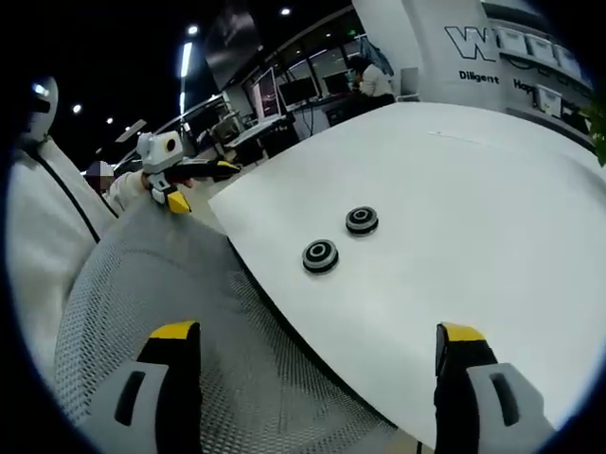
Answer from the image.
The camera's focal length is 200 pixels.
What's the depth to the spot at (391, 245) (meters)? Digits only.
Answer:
0.229
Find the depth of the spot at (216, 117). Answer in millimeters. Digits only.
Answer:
2962
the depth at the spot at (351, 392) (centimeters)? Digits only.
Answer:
13.5
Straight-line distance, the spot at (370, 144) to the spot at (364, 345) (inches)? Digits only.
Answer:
19.7
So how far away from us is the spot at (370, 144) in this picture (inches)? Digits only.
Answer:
19.6
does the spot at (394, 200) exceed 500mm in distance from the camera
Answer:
No
